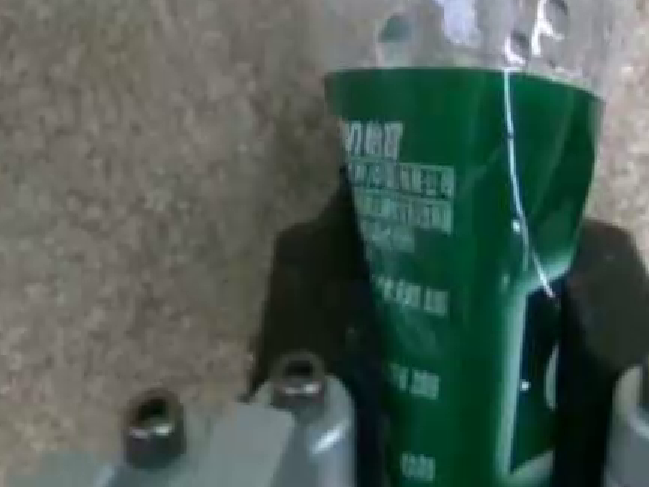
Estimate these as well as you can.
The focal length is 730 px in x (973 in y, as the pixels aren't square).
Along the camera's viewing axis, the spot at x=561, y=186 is 97 mm out.
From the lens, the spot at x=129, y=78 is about 126 mm away.
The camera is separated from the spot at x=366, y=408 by 97 mm.
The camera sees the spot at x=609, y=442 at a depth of 90 mm.
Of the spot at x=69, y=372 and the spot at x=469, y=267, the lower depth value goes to the spot at x=469, y=267.
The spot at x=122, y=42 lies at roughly 124 mm from the camera.
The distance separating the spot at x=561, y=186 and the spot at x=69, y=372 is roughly 87 mm.
